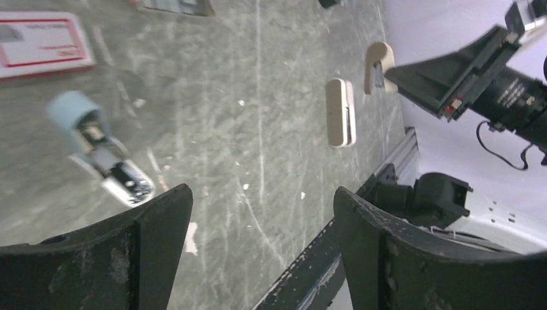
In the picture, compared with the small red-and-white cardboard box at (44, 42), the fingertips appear lower.
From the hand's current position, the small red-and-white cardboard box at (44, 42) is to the left.
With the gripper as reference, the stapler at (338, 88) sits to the right.
